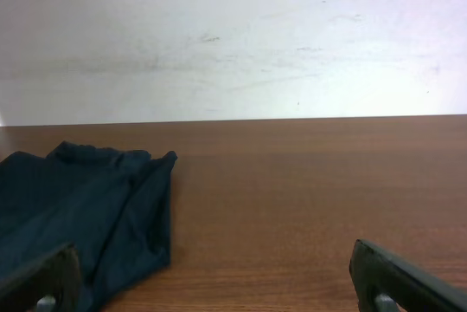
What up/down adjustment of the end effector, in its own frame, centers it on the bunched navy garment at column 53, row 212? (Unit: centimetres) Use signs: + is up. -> -11.3
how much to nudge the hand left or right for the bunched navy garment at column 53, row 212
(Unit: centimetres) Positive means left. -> 17.5
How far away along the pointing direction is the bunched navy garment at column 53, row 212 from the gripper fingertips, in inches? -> 6.7
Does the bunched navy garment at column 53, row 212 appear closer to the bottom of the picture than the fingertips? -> no
